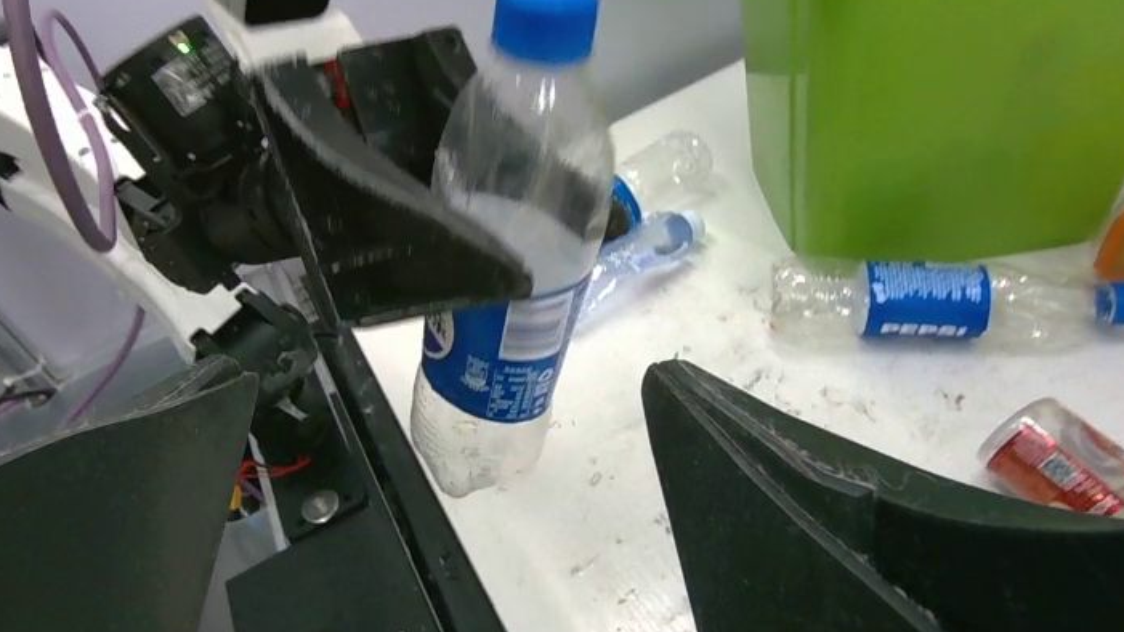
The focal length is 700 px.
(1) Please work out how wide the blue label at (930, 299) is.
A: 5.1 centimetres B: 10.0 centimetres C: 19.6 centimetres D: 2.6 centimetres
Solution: A: 5.1 centimetres
